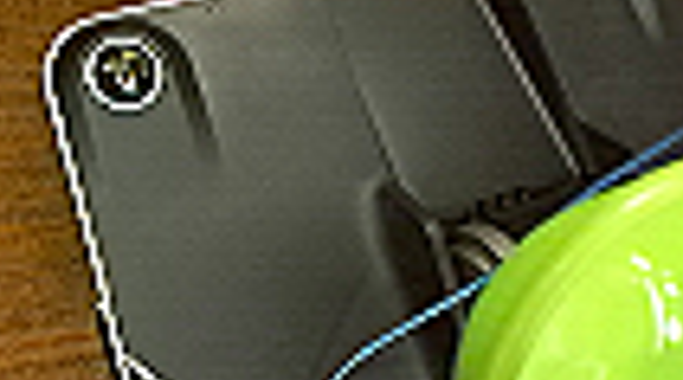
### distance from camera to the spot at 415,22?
Approximately 55.4 centimetres.

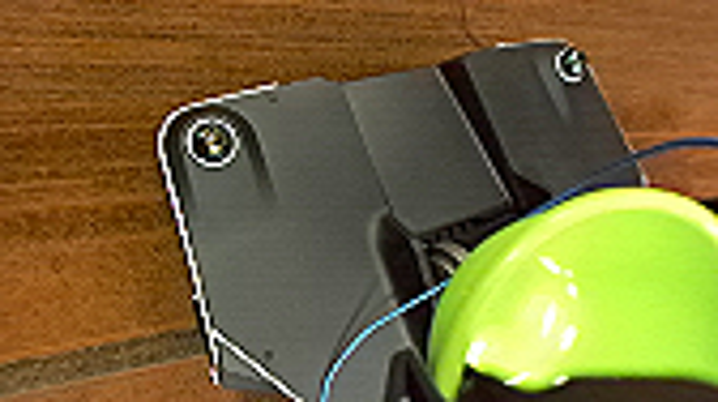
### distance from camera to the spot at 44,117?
Approximately 57.8 centimetres.

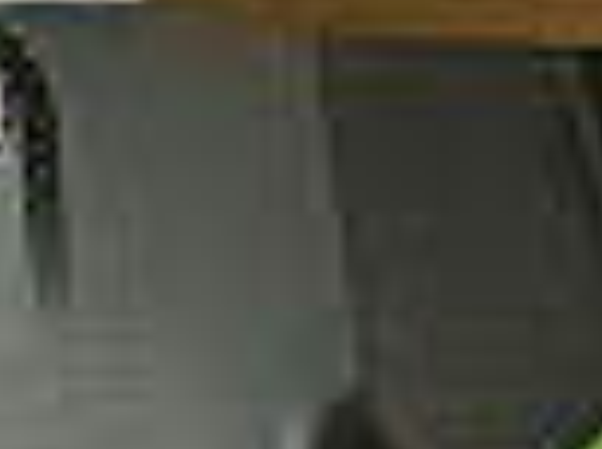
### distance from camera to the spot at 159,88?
Approximately 47.9 centimetres.

